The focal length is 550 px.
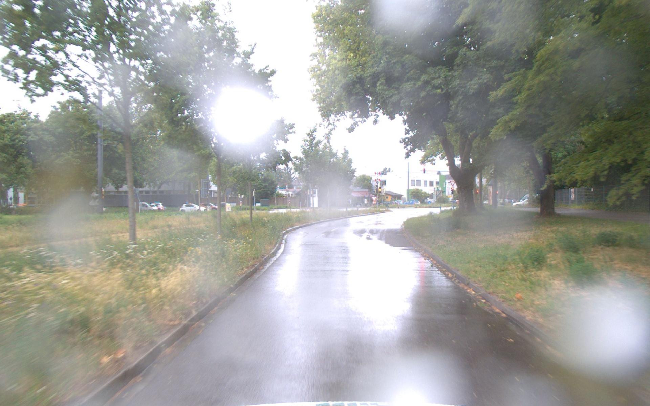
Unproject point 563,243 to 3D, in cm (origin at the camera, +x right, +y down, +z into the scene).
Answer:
(505, 90, 1184)

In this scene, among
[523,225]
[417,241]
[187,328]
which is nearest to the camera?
[187,328]

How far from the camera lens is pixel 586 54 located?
28.4ft

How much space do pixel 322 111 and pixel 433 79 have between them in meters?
10.6

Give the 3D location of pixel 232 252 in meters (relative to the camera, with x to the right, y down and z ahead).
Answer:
(-1.97, 1.02, 10.92)

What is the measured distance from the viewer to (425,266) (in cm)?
1307

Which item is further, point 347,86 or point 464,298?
point 347,86

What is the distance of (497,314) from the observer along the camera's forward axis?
766cm

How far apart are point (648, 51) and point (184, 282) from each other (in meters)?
9.55

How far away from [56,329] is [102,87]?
627cm

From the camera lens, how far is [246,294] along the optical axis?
889cm

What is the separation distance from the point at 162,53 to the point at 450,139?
28791 millimetres

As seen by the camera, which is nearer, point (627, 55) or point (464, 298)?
point (464, 298)

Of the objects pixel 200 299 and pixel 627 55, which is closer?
pixel 200 299

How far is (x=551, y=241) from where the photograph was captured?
1380cm

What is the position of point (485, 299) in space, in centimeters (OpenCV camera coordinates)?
(252, 154, 885)

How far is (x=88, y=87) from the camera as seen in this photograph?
31.1 feet

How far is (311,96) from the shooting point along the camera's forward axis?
28.7m

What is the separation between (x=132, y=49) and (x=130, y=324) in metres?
5.11

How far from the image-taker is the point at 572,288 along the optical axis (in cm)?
828

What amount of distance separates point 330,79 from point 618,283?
63.6ft

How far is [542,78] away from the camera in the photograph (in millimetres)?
10227

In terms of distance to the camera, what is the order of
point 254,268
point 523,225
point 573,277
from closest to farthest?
point 573,277 < point 254,268 < point 523,225
